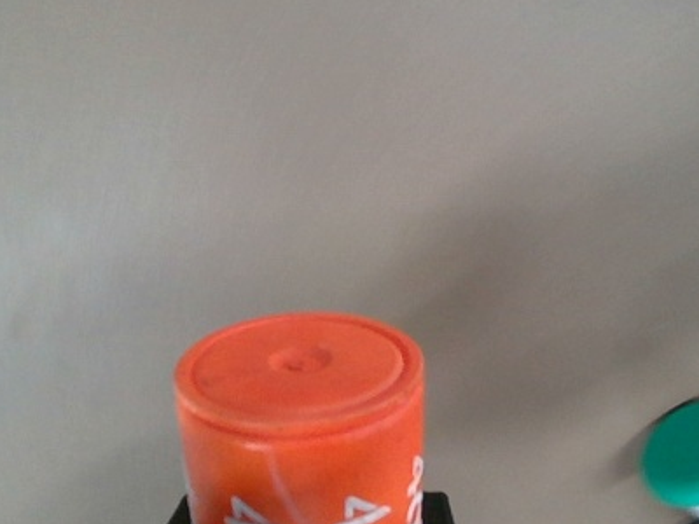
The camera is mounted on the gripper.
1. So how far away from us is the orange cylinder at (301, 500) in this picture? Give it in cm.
11.1 centimeters, roughly.
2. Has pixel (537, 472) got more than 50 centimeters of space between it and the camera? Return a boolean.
False
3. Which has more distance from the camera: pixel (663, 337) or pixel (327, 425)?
Farther: pixel (663, 337)
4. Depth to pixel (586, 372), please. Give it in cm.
Looks like 21.2 centimeters.
